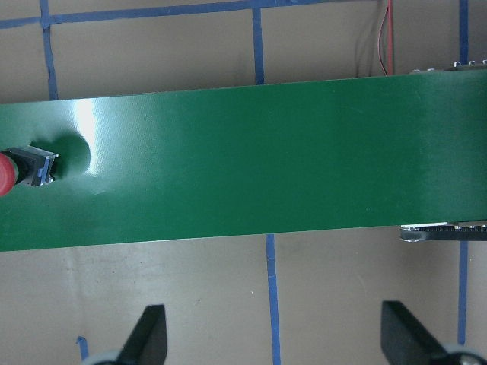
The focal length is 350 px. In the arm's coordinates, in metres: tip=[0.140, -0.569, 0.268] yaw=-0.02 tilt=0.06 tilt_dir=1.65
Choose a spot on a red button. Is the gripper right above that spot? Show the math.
Red button: pixel (7, 169)
Spot straight below the gripper: (258, 228)
Gap right in the image ≈ -0.215 m
Gap up in the image ≈ 0.067 m
Image right, in the arm's axes = (cos(yaw), sin(yaw)) = (cos(-0.02), sin(-0.02)) = (1.000, -0.020)
Image up, in the arm's axes = (-sin(yaw), cos(yaw)) = (0.020, 1.000)
Move = gap right × image right + gap up × image up = -0.215 × (1.000, -0.020) + 0.067 × (0.020, 1.000) = (-0.214, 0.071) m
Goal = tip + move = (0.140, -0.569) + (-0.214, 0.071) = (-0.074, -0.498) m
Length of the move = √((-0.214)² + 0.071²) = 0.225 m
Lined up (within 0.02 m)? 0.225 ≥ 0.02, so no
